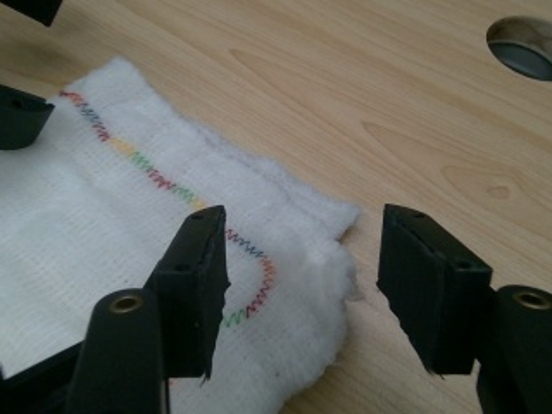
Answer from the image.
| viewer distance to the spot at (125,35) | 19.0 cm |
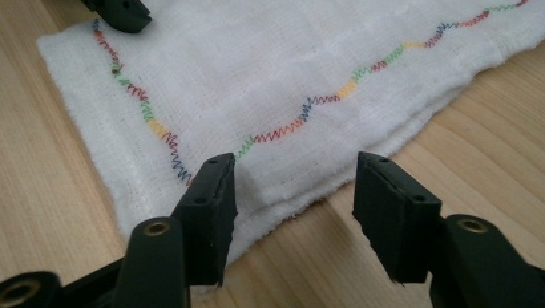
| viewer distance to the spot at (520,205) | 12.3 cm |
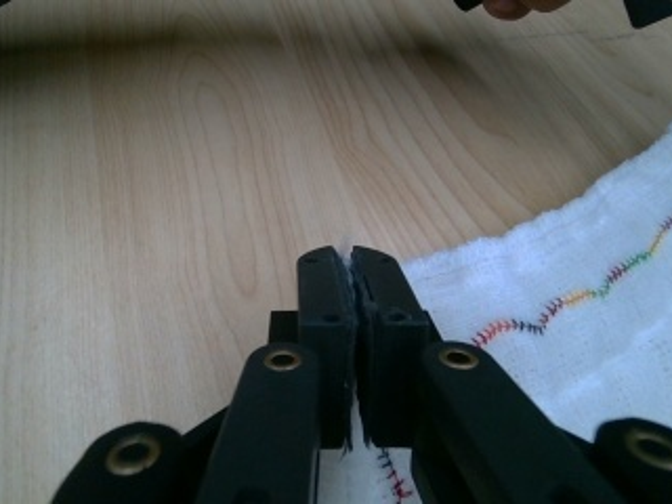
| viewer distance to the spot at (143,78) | 19.0 cm |
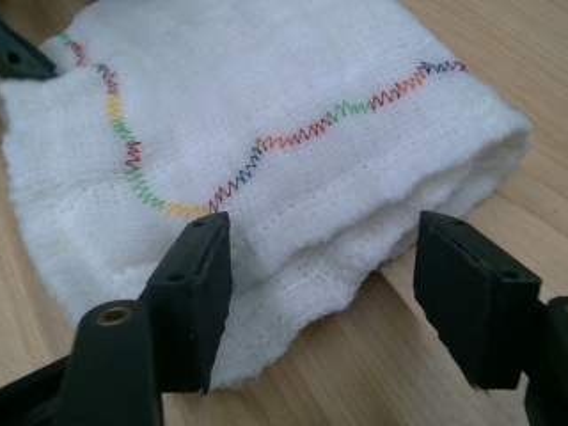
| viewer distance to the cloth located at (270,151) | 11.1 cm |
